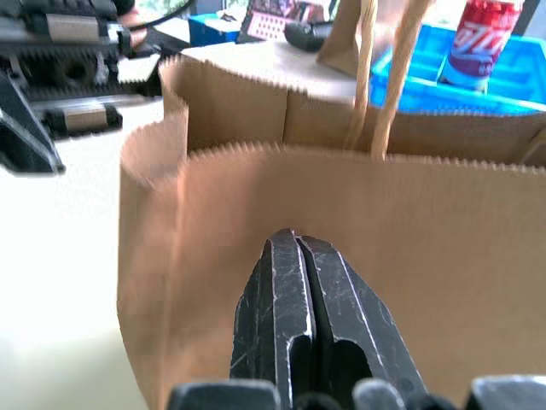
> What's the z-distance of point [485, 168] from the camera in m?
0.093 m
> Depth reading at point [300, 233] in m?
0.099 m
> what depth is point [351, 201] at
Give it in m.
0.097 m
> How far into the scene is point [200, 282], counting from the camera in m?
0.101 m
